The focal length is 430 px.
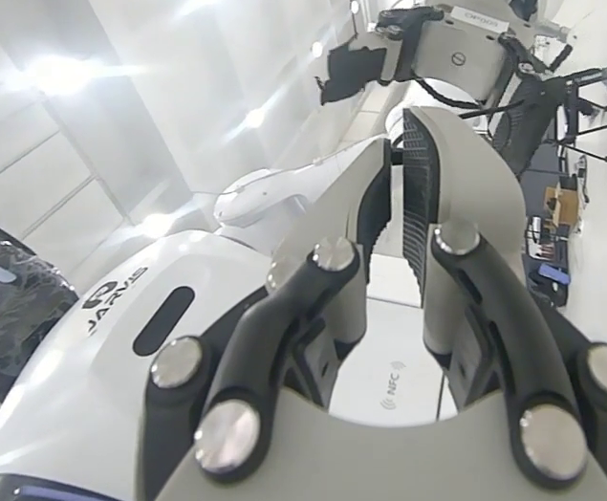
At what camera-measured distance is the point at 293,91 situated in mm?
6562

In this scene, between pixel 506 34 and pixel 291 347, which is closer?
pixel 291 347

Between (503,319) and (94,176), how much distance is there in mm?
5025

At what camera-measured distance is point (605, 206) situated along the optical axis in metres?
3.220

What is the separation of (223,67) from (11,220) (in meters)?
2.674

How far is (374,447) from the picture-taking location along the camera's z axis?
75mm

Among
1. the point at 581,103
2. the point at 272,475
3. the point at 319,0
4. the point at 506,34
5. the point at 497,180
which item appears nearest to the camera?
the point at 272,475

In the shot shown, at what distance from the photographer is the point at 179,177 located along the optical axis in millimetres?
5362

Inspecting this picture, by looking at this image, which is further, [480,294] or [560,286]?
[560,286]

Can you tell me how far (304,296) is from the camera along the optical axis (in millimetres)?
96

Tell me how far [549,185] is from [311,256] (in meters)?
5.103

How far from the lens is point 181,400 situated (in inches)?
3.55

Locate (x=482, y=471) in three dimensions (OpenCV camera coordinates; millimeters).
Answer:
(27, 32, 69)

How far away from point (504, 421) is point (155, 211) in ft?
18.260

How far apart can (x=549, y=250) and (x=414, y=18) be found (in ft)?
16.644

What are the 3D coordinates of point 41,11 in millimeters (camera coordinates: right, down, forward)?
(-2212, -2060, 3777)

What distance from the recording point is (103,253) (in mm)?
4937

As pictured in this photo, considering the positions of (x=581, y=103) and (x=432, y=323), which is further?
(x=581, y=103)

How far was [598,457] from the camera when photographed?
0.070 m

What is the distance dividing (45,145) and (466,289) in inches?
185.07

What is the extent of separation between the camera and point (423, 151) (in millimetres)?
120

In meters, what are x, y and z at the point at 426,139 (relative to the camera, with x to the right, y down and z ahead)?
(0.036, -0.033, 0.119)

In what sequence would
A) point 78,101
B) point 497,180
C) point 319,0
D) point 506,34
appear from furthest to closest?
point 319,0 > point 78,101 > point 506,34 > point 497,180
